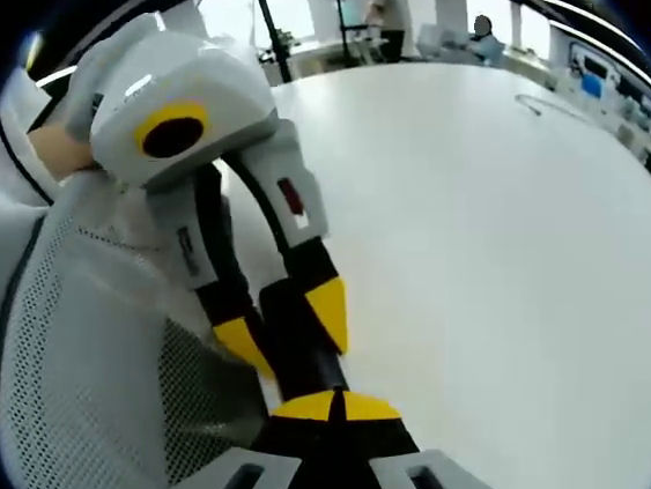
**Question:** Not the pixel distance, the real one: how far is the point at [482, 163] from the point at [379, 372] (inches)? Number only.
**Answer:** 9.7

**Question:** Not the pixel distance, the real one: how far is the point at [310, 65] from the point at [458, 264] (inches)? Number only.
**Answer:** 100.2

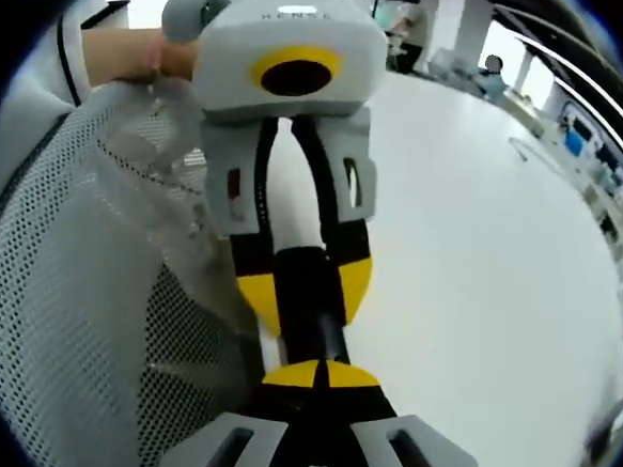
**Question:** Not the pixel distance, the real one: how far is the point at [343, 316] from the point at [429, 279] (inches)? Number only.
**Answer:** 3.2

**Question:** Not the pixel distance, the real one: how far is the point at [211, 148] from the point at [436, 404] (inches)? Number only.
**Answer:** 8.3

